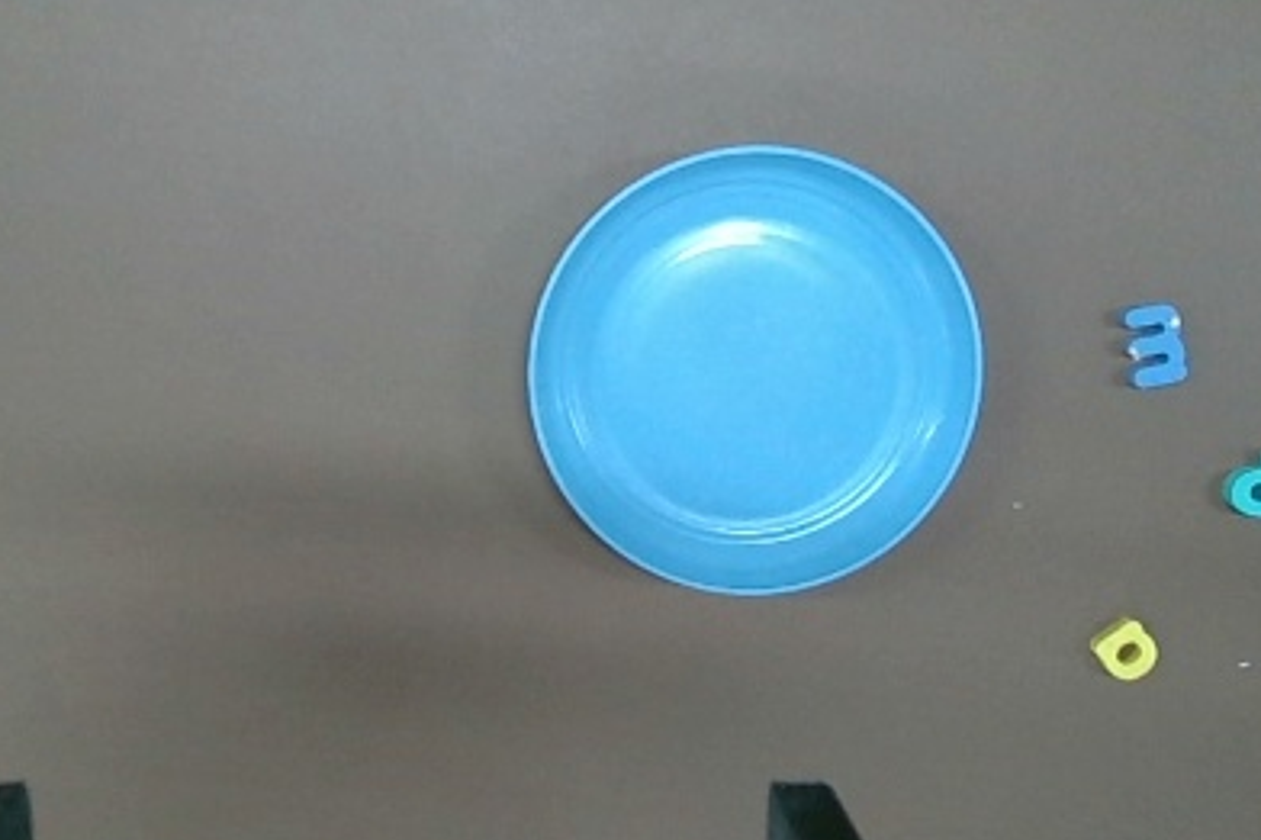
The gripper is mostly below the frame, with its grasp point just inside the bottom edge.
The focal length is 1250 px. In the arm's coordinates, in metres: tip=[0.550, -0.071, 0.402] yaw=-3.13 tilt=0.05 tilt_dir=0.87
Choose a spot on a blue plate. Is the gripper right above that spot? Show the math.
Blue plate: pixel (754, 342)
Going straight down, the gripper lands at: (491, 362)
Error right in the image ≈ 0.118 m
Error up in the image ≈ 0.008 m
Image right, in the arm's axes = (cos(yaw), sin(yaw)) = (cos(-3.13), sin(-3.13)) = (-1.000, -0.012)
Image up, in the arm's axes = (-sin(yaw), cos(yaw)) = (0.012, -1.000)
Move = error right × image right + error up × image up = 0.118 × (-1.000, -0.012) + 0.008 × (0.012, -1.000) = (-0.118, -0.009) m
Goal = tip + move = (0.550, -0.071) + (-0.118, -0.009) = (0.432, -0.080) m
Length of the move = √((-0.118)² + (-0.009)²) = 0.118 m
Lined up (within 0.02 m)? 0.118 ≥ 0.02, so no
